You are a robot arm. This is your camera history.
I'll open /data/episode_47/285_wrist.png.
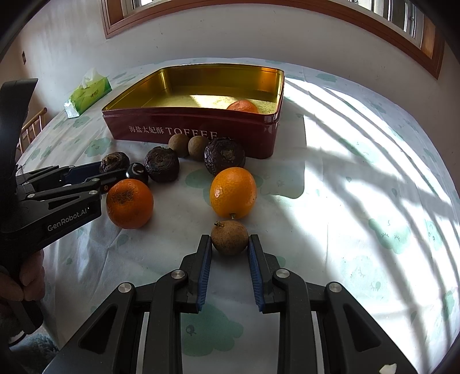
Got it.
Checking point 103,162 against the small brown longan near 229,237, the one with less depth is the small brown longan near 229,237.
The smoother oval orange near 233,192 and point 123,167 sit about 13 cm from each other.
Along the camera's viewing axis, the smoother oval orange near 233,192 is 12 cm out.
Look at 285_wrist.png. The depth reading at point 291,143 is 19 cm.
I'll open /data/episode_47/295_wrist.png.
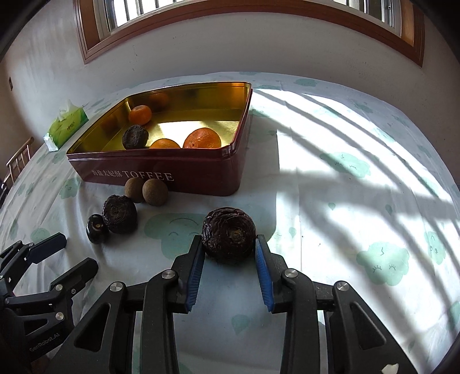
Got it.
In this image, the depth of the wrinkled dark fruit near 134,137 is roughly 20 cm.
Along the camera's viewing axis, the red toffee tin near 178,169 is 14 cm out.
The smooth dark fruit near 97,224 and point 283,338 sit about 17 cm from each other.
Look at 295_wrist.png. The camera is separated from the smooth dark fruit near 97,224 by 12 cm.
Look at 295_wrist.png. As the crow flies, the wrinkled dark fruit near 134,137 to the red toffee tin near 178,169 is 12 cm.
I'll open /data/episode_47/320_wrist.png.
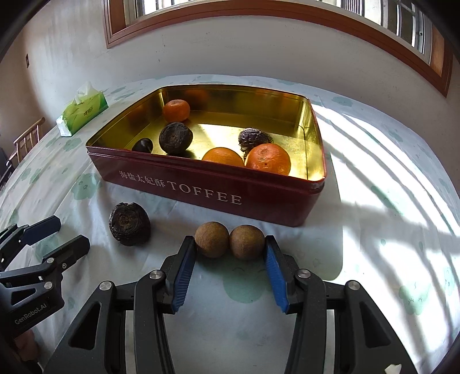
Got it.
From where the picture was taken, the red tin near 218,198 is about 13 cm away.
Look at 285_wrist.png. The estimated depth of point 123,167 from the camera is 16 cm.
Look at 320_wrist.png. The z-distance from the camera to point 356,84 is 39 cm.
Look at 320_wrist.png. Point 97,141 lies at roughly 16 cm from the camera.
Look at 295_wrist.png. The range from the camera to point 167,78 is 46 cm.
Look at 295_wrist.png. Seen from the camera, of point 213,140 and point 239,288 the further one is point 213,140.
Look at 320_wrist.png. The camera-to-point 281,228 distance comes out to 13 cm.
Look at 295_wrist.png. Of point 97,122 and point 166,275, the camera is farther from point 97,122.
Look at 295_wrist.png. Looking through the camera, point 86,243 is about 13 cm away.
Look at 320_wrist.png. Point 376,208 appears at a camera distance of 14 cm.
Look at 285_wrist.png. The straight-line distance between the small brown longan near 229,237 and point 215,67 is 29 cm.
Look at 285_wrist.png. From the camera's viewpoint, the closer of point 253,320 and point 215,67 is point 253,320.
